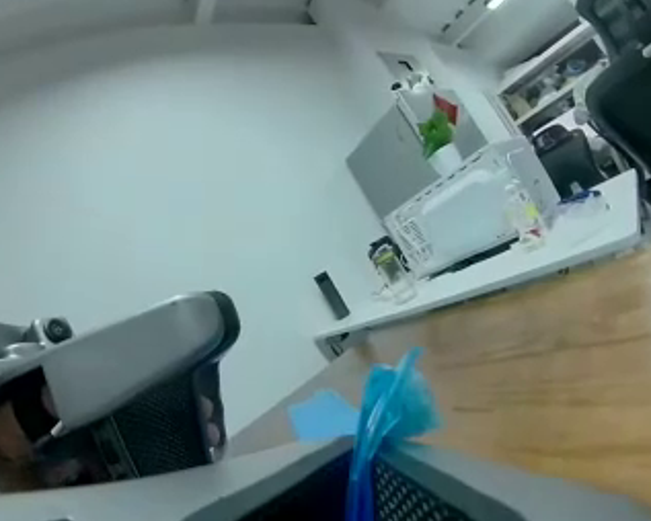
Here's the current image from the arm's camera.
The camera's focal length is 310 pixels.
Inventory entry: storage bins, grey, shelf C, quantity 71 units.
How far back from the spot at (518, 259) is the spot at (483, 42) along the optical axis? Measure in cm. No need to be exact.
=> Roughly 259 centimetres.
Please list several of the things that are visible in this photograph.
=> Gripper parts, table, potted plant, chairs, shelves, clear bottles.
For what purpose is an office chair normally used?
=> An office chair is normally used for sitting on while working at a desk.
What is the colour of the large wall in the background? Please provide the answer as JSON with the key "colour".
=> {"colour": "white"}
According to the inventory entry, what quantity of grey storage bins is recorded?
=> The recorded quantity of grey storage bins is 71 units.
